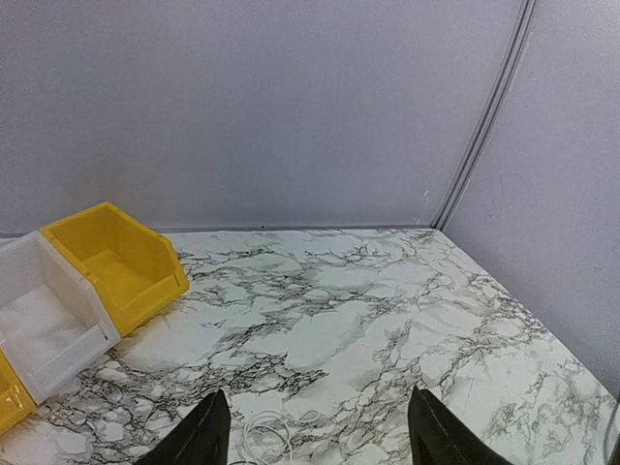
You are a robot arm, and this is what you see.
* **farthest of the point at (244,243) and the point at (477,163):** point at (477,163)
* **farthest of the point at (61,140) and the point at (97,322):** point at (61,140)
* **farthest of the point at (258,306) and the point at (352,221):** point at (352,221)
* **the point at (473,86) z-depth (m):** 0.690
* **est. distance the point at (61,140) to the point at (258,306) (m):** 0.397
